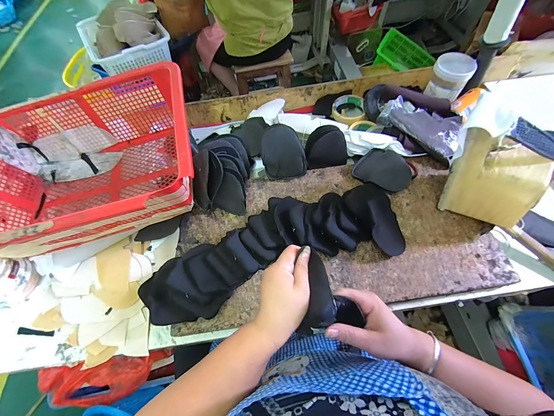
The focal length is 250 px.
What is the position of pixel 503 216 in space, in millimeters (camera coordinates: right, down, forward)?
(381, 14, 416)

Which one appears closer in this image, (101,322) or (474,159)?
(474,159)

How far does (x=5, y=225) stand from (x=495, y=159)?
821mm

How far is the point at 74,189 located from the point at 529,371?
3.947ft

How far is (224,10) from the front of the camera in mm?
1104

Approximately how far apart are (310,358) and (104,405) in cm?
73.4

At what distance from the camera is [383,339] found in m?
0.280

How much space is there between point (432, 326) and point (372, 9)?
1.813 m

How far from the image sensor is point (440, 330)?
106.3cm

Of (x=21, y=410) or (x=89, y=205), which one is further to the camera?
(x=21, y=410)

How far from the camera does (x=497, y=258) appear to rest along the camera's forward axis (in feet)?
1.422

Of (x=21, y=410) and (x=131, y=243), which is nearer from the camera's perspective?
(x=131, y=243)

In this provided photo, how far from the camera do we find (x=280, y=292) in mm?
290

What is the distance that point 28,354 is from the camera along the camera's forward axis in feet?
1.391

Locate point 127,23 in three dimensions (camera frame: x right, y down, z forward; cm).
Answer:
(-70.4, -86.8, 116.0)

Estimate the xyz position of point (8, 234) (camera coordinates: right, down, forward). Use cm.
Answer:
(-34.3, 3.3, 31.5)

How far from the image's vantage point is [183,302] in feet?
1.215

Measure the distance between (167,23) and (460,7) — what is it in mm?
2060

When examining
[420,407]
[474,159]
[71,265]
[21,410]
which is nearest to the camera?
[420,407]

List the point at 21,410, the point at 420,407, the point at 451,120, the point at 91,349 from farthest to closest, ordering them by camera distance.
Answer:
the point at 21,410
the point at 451,120
the point at 91,349
the point at 420,407

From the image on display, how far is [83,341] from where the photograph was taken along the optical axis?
0.424m

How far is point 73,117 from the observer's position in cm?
47.9

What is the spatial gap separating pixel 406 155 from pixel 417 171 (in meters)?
0.041
